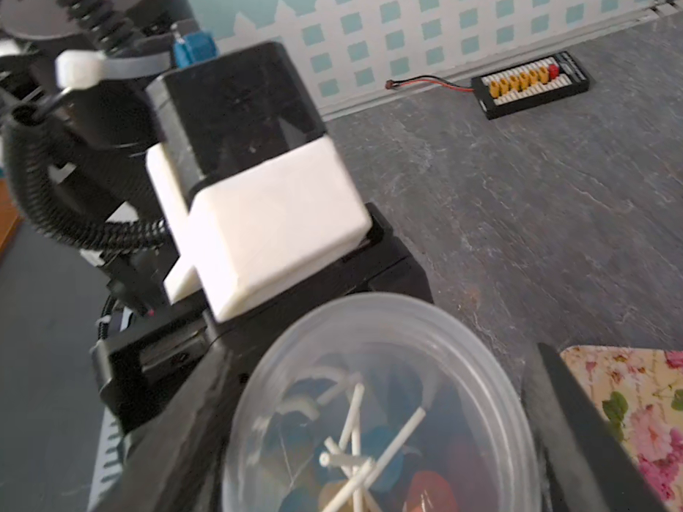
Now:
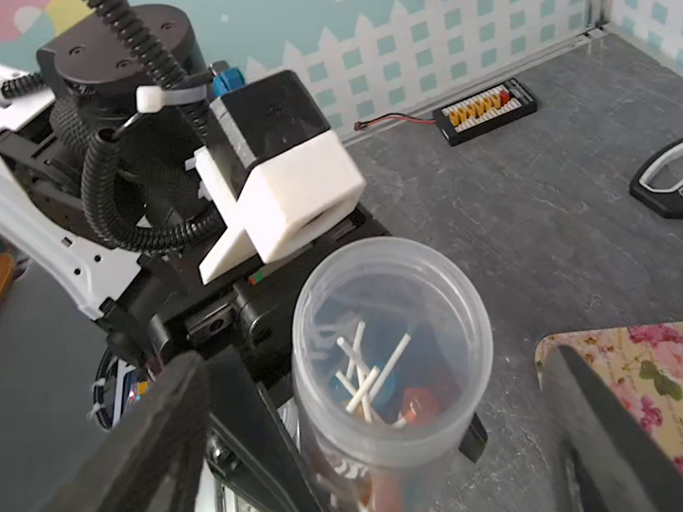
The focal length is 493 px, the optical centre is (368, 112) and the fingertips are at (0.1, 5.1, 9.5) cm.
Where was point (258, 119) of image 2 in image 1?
[216, 114]
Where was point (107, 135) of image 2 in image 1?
[25, 115]
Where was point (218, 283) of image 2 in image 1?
[185, 307]
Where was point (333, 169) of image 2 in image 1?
[318, 203]
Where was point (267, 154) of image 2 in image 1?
[220, 172]
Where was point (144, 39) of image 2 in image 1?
out of view
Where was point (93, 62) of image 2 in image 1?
[43, 12]
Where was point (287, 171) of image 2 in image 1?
[248, 203]
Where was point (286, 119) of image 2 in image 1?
[259, 117]
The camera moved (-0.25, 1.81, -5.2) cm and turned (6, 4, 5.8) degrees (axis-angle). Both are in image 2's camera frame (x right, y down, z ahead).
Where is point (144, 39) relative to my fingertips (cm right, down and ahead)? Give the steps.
Match in image 1: out of view, so can't triangulate
Estimated depth ≈ 16.6 cm
Right of the camera ≈ -7.6 cm
Down from the camera ≈ -2.3 cm
Offset = (right, down, depth) - fingertips = (-7.6, -2.3, 16.6) - (0.1, 5.1, 9.5) = (-7.7, -7.4, 7.1) cm
Would the fingertips close on that exact spot? no
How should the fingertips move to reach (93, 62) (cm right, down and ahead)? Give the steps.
Match in image 1: (43, 12)
Lens distortion: small
Without the rotation = (43, 12) rotated by (-6, -4, -5.8) degrees = (-11, 97)
Disparity in x = -11 - 93 = -104 px
Pixels from centre = -11 - 368 = -379 px
Depth = (focal length * move right - pixels from centre * move ahead) / disparity = (493 * (-0.25) - (-379) * (-5.2)) / (-104) = (-123.25 - 1970.8) / (-104) = -2094.05 / (-104) = 20.1 cm
Right of the camera = (x - centre x) * depth / focal length = (93 - 368) * 20.1 / 493 = -11.2 cm
Down from the camera = (y - centre y) * depth / focal length = (62 - 112) * 20.1 / 493 = -2.0 cm
Offset = (right, down, depth) - fingertips = (-11.2, -2.0, 20.1) - (0.1, 5.1, 9.5) = (-11.3, -7.1, 10.6) cm
Would the fingertips close on that exact spot? no
